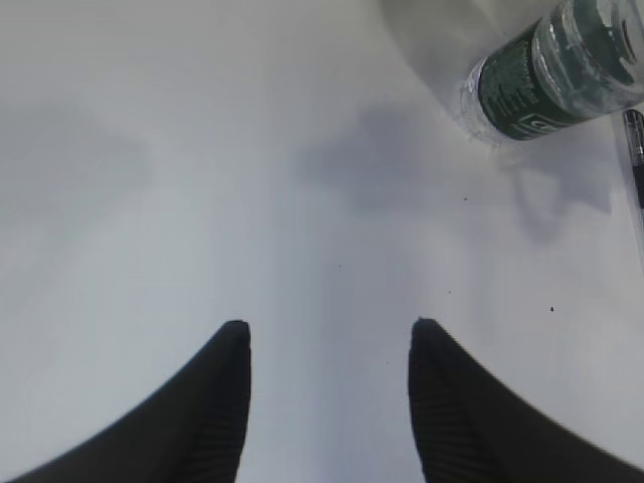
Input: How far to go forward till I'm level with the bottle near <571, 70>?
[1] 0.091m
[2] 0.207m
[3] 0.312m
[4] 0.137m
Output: 4
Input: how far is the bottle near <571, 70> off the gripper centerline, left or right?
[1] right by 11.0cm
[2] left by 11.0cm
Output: 1
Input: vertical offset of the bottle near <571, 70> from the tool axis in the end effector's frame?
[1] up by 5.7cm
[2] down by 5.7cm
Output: 1
